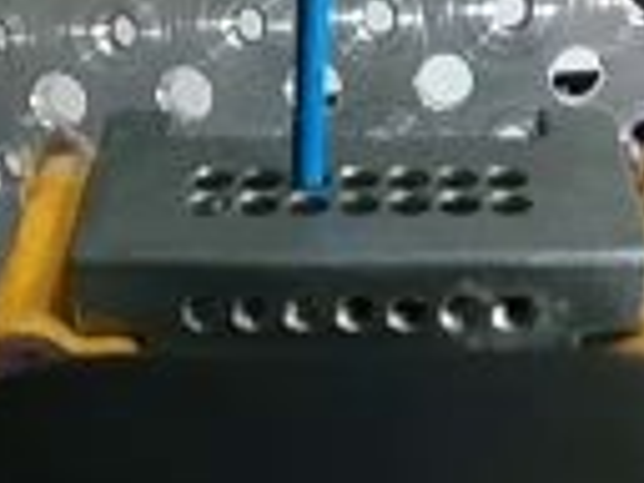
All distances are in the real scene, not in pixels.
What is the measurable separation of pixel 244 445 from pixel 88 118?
0.162m

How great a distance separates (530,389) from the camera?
85 mm

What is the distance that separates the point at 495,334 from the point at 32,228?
0.127 feet

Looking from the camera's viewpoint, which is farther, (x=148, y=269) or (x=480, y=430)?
(x=148, y=269)

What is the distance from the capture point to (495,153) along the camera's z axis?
0.409 ft

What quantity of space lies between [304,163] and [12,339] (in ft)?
0.089

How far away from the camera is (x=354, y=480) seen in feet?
0.257

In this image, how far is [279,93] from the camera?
233 mm

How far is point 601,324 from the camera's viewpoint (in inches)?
4.50

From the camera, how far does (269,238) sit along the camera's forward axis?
0.115m

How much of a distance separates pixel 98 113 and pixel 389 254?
0.131 m

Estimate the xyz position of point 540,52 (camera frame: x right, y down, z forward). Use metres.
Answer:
(0.033, -0.028, 0.229)

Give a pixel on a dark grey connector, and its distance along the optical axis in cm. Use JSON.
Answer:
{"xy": [354, 233], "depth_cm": 11.5}

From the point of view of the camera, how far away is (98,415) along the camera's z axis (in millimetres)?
84

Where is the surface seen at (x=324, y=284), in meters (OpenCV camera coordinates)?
(0.000, 0.003, 0.113)

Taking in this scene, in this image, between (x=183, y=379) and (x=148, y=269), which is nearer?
(x=183, y=379)

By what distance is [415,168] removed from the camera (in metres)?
0.123
